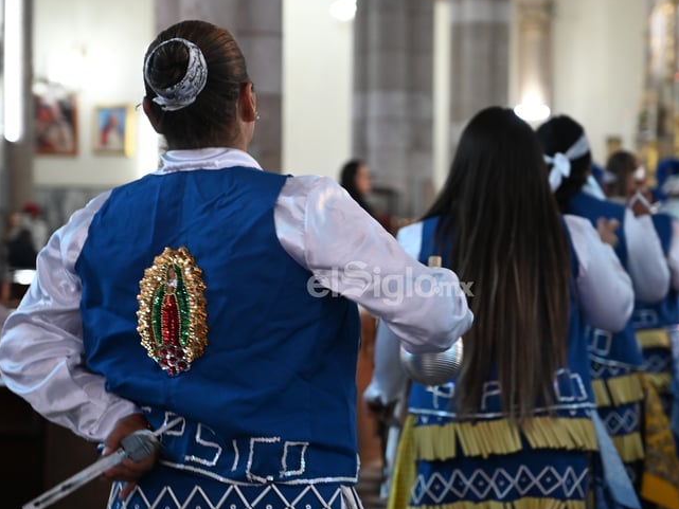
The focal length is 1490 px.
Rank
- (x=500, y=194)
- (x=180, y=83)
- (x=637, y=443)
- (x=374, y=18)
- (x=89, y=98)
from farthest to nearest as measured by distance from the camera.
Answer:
(x=89, y=98), (x=374, y=18), (x=637, y=443), (x=500, y=194), (x=180, y=83)

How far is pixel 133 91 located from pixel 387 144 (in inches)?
500

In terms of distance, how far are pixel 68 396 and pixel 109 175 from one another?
1083 inches

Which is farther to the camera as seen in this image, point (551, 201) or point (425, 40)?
point (425, 40)

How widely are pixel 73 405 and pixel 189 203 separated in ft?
1.42

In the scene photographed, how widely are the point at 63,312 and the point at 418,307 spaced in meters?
0.70

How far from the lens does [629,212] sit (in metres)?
5.77

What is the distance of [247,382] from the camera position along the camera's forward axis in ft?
8.70

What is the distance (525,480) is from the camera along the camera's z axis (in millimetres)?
4244

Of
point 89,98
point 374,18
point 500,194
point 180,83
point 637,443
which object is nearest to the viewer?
point 180,83

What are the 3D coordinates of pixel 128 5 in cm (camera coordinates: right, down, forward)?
(-418, -494, 2975)

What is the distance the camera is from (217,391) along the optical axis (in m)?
2.65

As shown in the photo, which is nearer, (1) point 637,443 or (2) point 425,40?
(1) point 637,443

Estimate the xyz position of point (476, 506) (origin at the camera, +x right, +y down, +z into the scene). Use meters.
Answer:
(0.39, 0.72, 4.26)

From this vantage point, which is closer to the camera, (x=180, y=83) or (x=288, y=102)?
(x=180, y=83)

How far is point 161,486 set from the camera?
2.71m

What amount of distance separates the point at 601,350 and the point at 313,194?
313 centimetres

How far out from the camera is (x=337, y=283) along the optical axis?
8.58ft

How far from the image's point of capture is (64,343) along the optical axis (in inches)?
111

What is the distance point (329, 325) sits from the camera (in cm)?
271

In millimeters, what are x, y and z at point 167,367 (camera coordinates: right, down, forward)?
(-310, 205, 2702)

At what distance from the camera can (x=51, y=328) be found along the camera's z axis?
2.83m

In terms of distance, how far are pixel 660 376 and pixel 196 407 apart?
482cm
